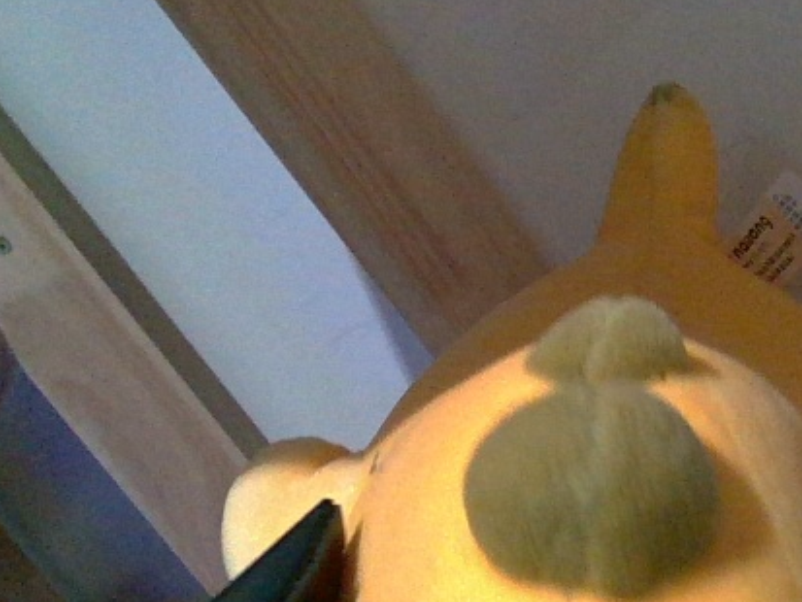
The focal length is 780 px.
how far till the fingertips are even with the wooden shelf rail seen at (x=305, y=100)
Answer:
approx. 210 mm
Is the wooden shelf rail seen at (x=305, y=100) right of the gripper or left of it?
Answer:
left
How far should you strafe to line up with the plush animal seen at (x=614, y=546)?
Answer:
right by 1 mm
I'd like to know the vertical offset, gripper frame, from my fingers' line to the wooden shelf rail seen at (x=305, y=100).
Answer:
up by 11 mm
